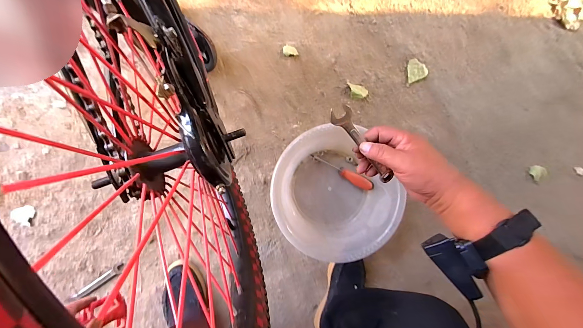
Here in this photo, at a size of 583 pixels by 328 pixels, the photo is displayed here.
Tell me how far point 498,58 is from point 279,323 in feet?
3.60

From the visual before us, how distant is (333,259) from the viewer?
0.63 meters

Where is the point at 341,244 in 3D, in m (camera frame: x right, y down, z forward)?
(0.135, 0.218, 0.681)

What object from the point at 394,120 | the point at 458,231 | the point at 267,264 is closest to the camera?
the point at 458,231

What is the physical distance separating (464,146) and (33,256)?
1241 millimetres

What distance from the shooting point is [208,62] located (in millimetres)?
669

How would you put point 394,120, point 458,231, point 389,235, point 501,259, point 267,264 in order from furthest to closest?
point 394,120 > point 267,264 > point 389,235 > point 458,231 > point 501,259

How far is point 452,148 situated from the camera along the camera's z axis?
0.80 meters

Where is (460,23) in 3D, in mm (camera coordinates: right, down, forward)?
(553, -459, 823)

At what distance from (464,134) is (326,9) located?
581 mm

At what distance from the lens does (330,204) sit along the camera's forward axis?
74.4 cm

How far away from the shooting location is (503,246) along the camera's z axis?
0.26 m

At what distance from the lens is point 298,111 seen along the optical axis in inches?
29.18

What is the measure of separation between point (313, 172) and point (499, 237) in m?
0.50

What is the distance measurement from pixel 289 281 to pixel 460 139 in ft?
2.27

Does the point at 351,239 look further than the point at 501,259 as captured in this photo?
Yes

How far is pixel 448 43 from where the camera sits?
0.81 metres

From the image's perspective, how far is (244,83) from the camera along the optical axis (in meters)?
0.72

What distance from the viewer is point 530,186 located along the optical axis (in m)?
0.81

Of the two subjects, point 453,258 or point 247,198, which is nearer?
point 453,258

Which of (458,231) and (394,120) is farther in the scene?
(394,120)

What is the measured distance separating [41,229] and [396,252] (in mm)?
953

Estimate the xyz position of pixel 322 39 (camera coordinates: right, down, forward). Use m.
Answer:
(0.095, -0.377, 0.759)
